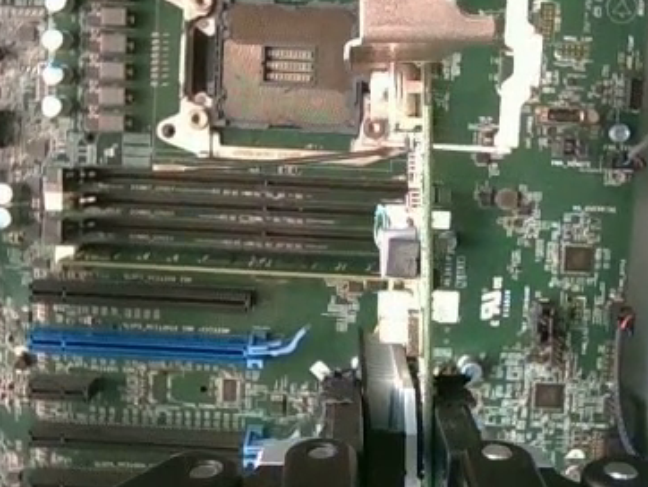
What's the camera's distance to pixel (253, 129) in cm? Answer in a sentence.
The image puts pixel (253, 129) at a depth of 28.3 centimetres.

Could you estimate how far pixel (539, 412) is from the camera in cm? Answer in a sentence.
Looking through the camera, pixel (539, 412) is about 29.6 centimetres away.

Under 20 centimetres from the camera, pixel (126, 63)?
no

Distance from pixel (537, 108) to pixel (539, 412) in cm? Answer in a sentence.
The real-world distance between pixel (539, 412) and pixel (537, 108) is approximately 12.6 centimetres.

what depth is pixel (272, 434) at
(in cm) Answer in a sentence.
Measured from the camera, pixel (272, 434) is 30.2 centimetres away.

Give me the depth of pixel (627, 6). (in cm) Answer in a sentence.
The distance between the lens and pixel (627, 6) is 27.0 centimetres.

